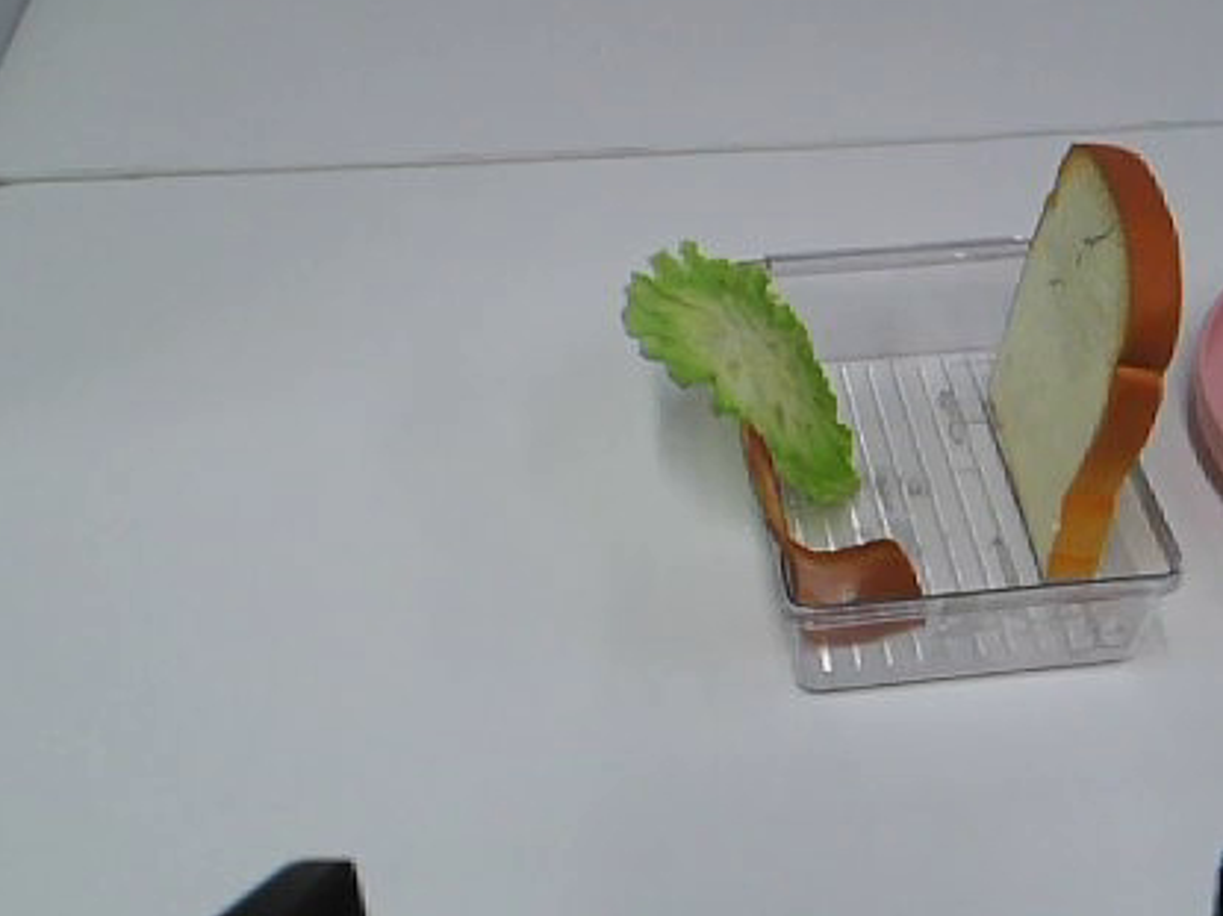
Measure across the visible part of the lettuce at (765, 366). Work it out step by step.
Actual span: about 10.6 cm
Opposite edges: (651, 265), (853, 445)
Apparent span = sqrt((853 - 651)^2 + (445 - 265)^2) = 271 px
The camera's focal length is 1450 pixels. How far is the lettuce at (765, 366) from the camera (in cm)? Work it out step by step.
Distance = focal length * actual span / apparent span = 1450 * 10.6 / 271 = 56.7 cm
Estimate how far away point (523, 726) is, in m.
0.485
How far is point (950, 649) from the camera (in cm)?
49.2
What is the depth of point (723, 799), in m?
0.469
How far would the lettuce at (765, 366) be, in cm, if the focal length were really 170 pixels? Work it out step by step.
Distance = focal length * actual span / apparent span = 170 * 10.6 / 271 = 6.6 cm
